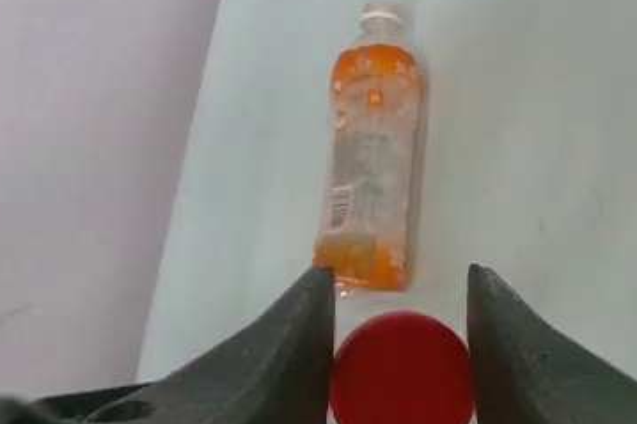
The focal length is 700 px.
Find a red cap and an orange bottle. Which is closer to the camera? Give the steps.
Red cap: at (403, 405), depth ≈ 14.2 cm
Orange bottle: at (375, 78), depth ≈ 47.1 cm
Compare the depths: 14.2 < 47.1
Closer: red cap
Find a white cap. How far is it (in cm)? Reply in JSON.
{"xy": [384, 7], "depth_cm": 50.5}
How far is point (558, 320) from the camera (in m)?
0.393
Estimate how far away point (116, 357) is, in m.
0.774
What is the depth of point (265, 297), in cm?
60.1
